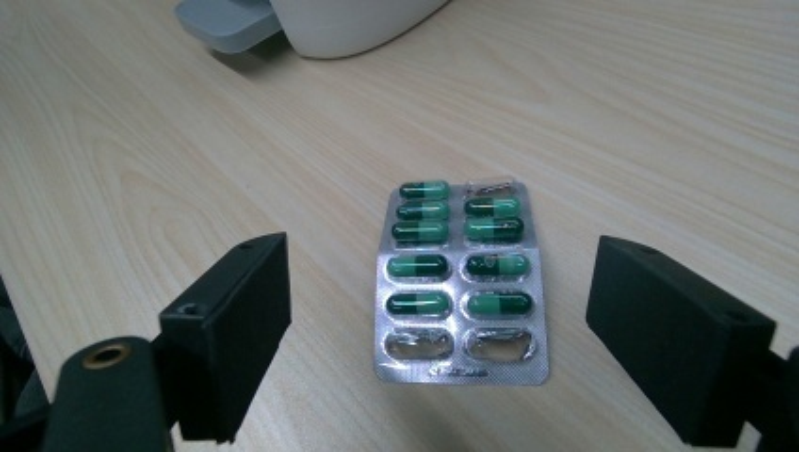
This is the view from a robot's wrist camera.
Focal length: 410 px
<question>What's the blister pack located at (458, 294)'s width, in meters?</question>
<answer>0.056 m</answer>
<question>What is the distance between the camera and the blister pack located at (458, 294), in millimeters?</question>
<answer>140 mm</answer>
